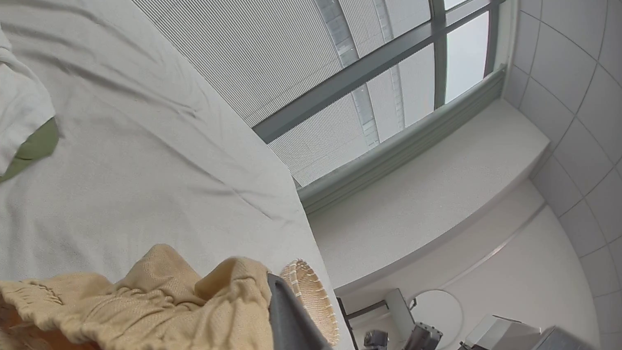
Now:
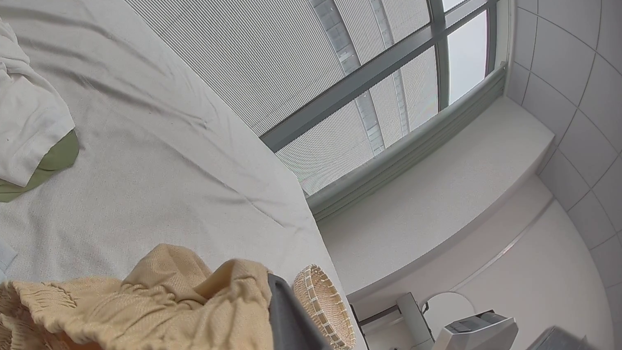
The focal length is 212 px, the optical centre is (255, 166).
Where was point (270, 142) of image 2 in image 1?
[263, 133]
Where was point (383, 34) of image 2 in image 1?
[384, 29]
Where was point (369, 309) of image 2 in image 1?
[356, 303]
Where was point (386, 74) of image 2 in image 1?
[383, 69]
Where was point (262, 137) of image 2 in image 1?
[254, 127]
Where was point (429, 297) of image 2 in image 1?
[417, 294]
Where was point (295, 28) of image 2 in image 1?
[293, 18]
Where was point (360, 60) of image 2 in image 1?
[359, 54]
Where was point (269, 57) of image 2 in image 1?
[265, 47]
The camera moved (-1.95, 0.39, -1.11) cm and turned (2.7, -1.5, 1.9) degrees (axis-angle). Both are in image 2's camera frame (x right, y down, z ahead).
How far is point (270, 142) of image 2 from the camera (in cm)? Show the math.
Match in image 1: (263, 133)
Lens distortion: small
Without the rotation = (263, 133) rotated by (-2.7, 1.5, -1.9) degrees = (268, 143)
Parallax in x = 268 - 270 = -2 px, too small to triangulate
Depth ≈ 146.6 cm
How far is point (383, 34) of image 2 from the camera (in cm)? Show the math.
Match in image 1: (384, 29)
Lens distortion: too large to triangulate
Depth ≈ 116.8 cm
